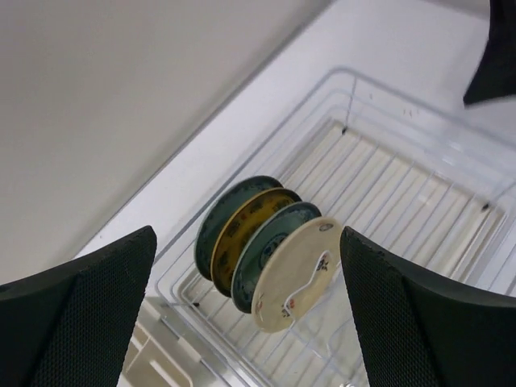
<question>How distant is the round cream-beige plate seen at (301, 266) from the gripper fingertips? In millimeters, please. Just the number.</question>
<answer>229</answer>
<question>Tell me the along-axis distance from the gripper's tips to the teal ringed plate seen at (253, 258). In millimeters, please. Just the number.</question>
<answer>82</answer>
